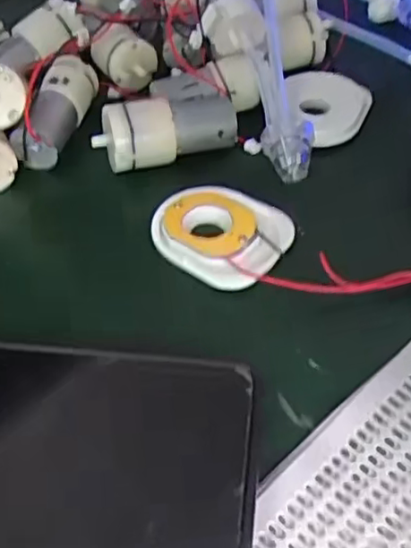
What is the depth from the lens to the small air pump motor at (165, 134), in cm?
30.3
